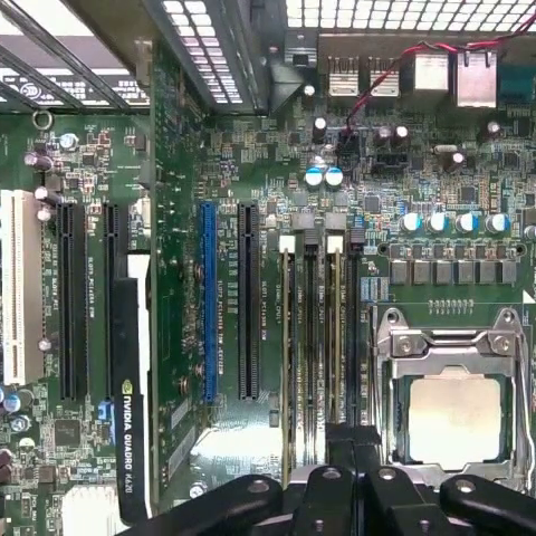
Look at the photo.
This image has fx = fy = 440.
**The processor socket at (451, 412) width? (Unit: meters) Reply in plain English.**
The real width of the processor socket at (451, 412) is roughly 0.044 meters.

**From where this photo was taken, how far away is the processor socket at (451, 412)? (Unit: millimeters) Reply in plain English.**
The distance from the camera to the processor socket at (451, 412) is 205 millimeters.

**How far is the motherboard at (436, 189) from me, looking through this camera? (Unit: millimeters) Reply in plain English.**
The motherboard at (436, 189) sits 210 millimeters from the camera.

